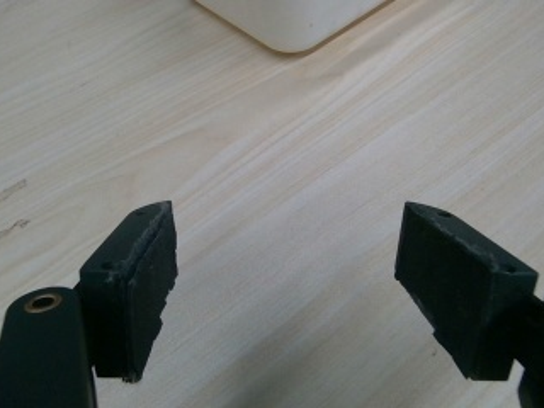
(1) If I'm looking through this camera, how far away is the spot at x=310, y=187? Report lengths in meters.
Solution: 0.181 m
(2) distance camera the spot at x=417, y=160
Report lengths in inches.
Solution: 7.3 in
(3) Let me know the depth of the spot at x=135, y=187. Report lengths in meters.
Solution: 0.188 m
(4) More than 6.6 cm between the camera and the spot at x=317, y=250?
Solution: Yes
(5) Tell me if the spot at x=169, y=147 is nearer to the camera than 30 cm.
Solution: Yes
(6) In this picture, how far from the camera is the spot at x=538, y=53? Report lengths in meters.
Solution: 0.220 m
